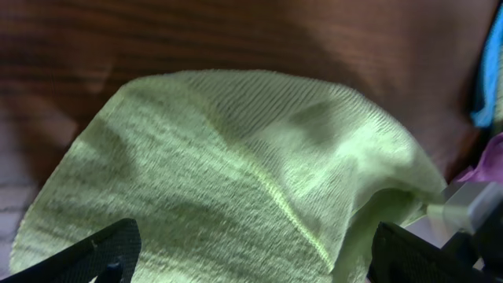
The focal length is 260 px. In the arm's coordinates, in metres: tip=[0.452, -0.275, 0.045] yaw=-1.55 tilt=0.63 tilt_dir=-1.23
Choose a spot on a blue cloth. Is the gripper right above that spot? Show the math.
Blue cloth: pixel (482, 112)
Going straight down, the gripper lands at: (203, 190)
Offset right in the image ≈ 0.361 m
Offset up in the image ≈ 0.011 m
Image right, in the arm's axes = (cos(yaw), sin(yaw)) = (cos(-1.55), sin(-1.55)) = (0.021, -1.000)
Image up, in the arm's axes = (-sin(yaw), cos(yaw)) = (1.000, 0.021)
Move = offset right · image right + offset up · image up = 0.361 · (0.021, -1.000) + 0.011 · (1.000, 0.021) = (0.019, -0.361) m
New position = tip + move = (0.452, -0.275) + (0.019, -0.361) = (0.471, -0.636) m
Length of the move = √(0.019² + (-0.361)²) = 0.361 m
Lined up (within 0.02 m)? 0.361 ≥ 0.02, so no
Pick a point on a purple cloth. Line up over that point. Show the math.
Purple cloth: pixel (488, 172)
Going straight down, the gripper lands at: (203, 190)
Offset right in the image ≈ 0.397 m
Offset up in the image ≈ -0.071 m (as if seen from straight overhead; perspective puts the point's pixel above the landing spot)
Image right, in the arm's axes = (cos(yaw), sin(yaw)) = (cos(-1.55), sin(-1.55)) = (0.021, -1.000)
Image up, in the arm's axes = (-sin(yaw), cos(yaw)) = (1.000, 0.021)
Move = offset right · image right + offset up · image up = 0.397 · (0.021, -1.000) + (-0.071) · (1.000, 0.021) = (-0.063, -0.398) m
New position = tip + move = (0.452, -0.275) + (-0.063, -0.398) = (0.389, -0.673) m
Length of the move = √((-0.063)² + (-0.398)²) = 0.403 m
Lined up before the move (within 0.02 m)? 0.403 ≥ 0.02, so no
